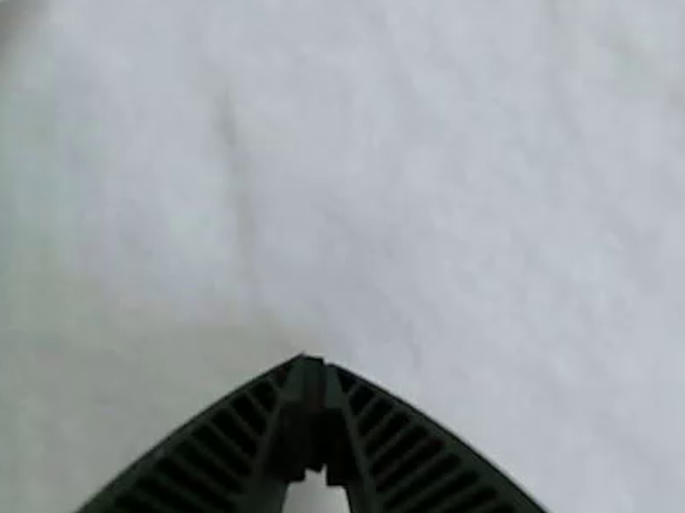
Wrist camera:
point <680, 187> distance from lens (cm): 13.0
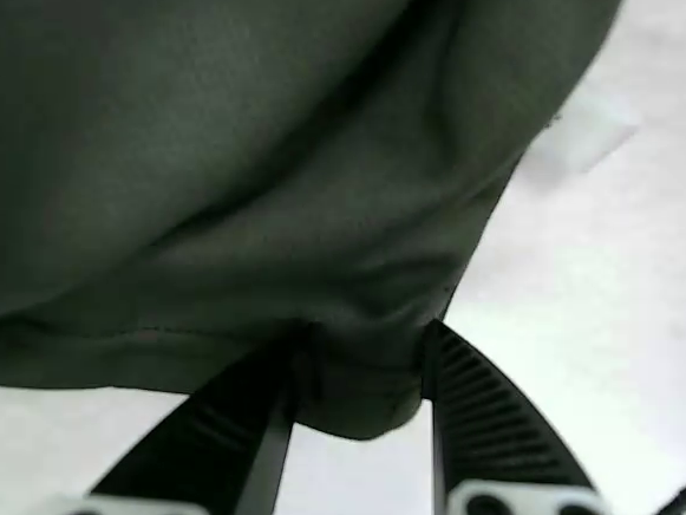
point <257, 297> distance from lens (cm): 11.7
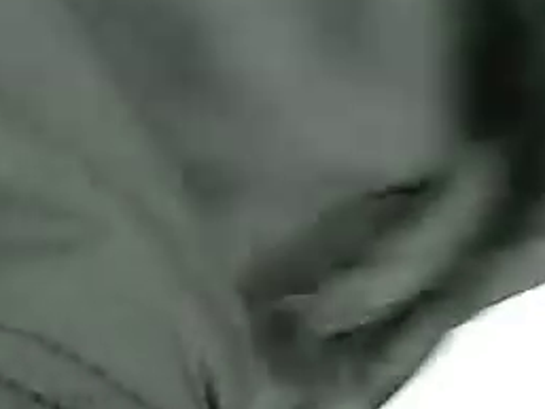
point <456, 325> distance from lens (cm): 21.1
